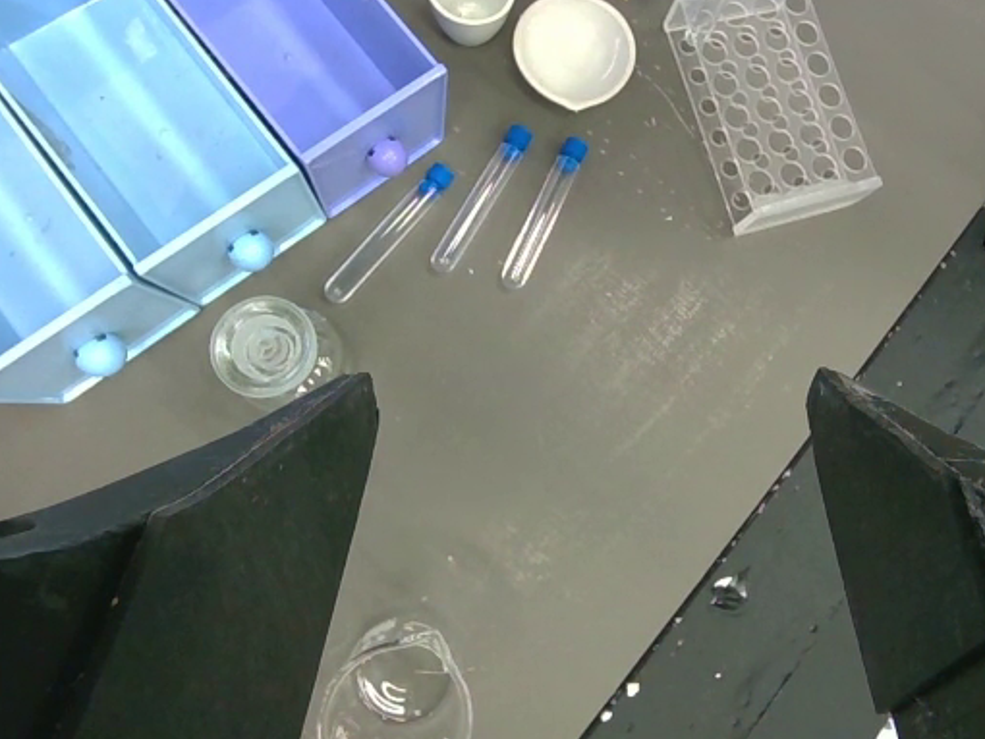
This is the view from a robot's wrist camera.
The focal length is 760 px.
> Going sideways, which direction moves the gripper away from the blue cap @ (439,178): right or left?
Right
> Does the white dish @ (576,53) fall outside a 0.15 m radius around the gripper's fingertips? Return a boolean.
True
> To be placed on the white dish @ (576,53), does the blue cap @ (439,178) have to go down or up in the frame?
Up
